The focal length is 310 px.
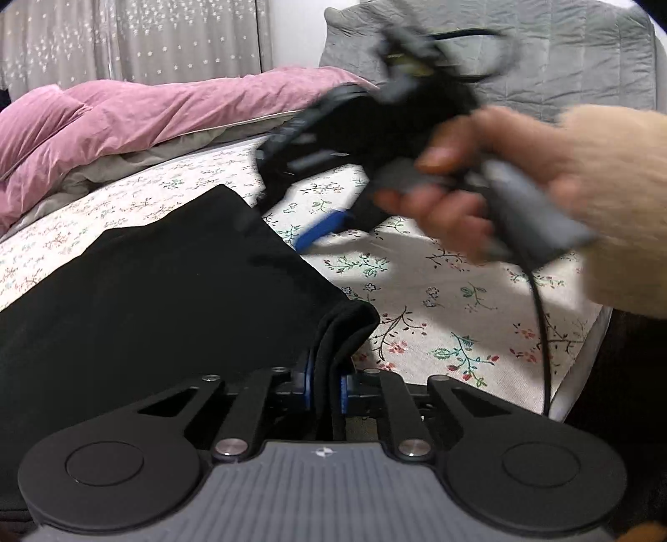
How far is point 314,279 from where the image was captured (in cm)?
22.0

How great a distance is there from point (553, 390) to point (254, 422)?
0.164 meters

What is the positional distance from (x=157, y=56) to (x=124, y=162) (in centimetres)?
186.9

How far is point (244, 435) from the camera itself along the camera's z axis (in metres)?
0.064

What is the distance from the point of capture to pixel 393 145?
16.1 cm

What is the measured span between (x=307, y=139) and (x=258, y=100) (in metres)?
0.724

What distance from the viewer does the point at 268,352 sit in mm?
171

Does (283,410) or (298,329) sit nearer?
(283,410)

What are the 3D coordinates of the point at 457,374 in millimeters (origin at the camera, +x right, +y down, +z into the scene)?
(73, 49, 155)

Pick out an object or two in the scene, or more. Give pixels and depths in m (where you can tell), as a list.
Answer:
- floral bedsheet (438, 292): 0.212 m
- grey quilted cover (525, 53)
- pink duvet (125, 121): 0.548 m

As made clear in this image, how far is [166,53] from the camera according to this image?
1.591 meters

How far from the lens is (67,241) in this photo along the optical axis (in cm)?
33.6

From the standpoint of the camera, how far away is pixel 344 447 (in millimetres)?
61

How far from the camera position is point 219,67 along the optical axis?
188.1cm

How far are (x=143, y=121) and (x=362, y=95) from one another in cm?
69.3

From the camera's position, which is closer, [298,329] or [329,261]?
[298,329]

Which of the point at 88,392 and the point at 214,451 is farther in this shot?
the point at 88,392

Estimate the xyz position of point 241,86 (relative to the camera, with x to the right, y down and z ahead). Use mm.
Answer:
(-225, -551, 711)
